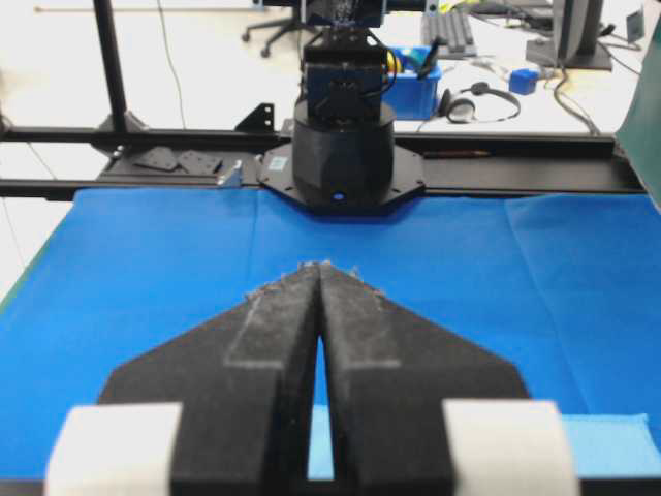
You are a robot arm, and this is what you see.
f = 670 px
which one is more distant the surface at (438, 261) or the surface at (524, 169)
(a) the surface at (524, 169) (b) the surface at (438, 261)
a
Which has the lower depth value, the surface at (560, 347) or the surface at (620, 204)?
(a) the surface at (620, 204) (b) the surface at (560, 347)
b
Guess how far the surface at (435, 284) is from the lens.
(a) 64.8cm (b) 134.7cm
a
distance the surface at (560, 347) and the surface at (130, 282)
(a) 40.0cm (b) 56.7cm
a
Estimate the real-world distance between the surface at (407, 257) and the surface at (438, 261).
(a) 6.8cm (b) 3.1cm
b
